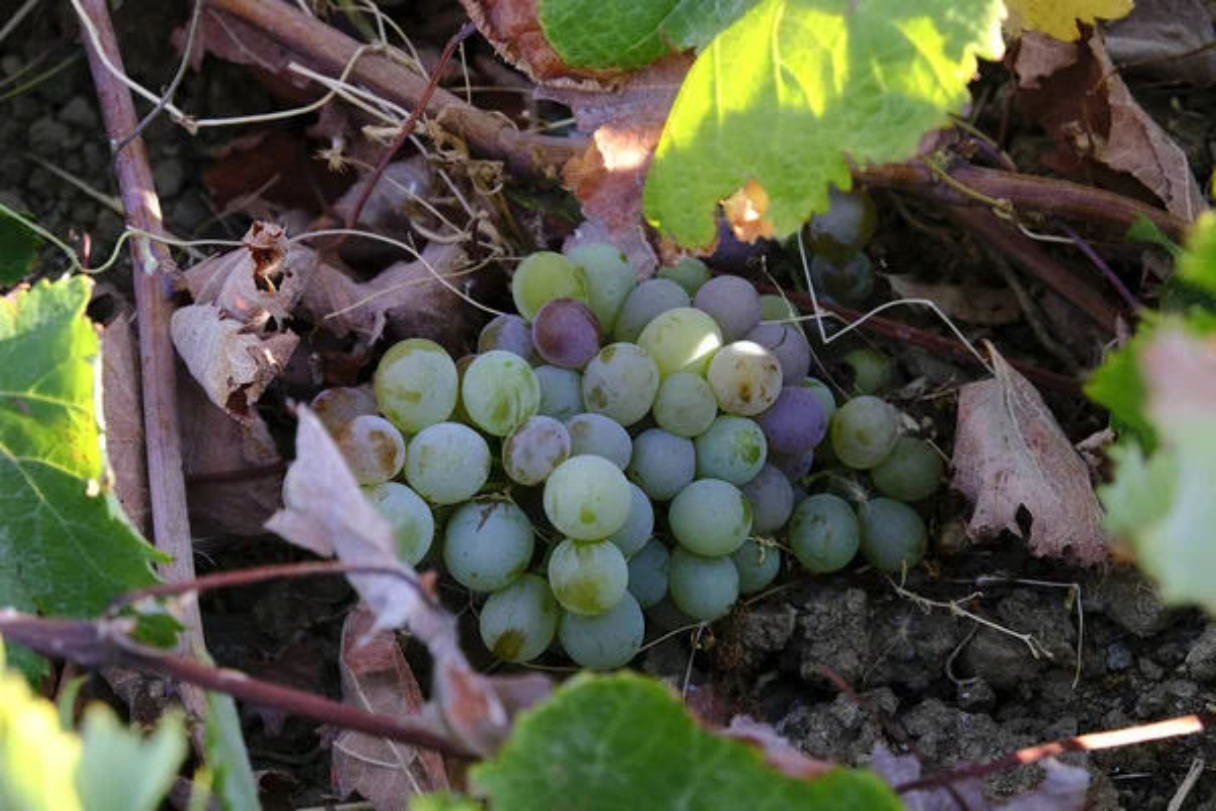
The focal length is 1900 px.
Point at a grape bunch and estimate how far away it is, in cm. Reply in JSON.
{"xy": [623, 457], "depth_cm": 32.4}
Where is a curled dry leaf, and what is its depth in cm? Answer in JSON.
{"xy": [1024, 471], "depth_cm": 34.2}
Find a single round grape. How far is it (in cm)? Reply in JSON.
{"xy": [416, 384], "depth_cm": 32.1}
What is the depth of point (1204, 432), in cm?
21.9
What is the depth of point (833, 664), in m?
0.34
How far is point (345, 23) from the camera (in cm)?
39.5
